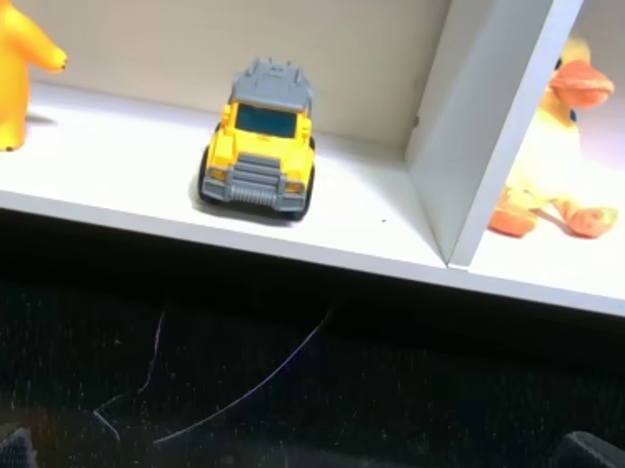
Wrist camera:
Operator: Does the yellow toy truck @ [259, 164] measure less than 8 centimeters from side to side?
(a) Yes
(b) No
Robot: a
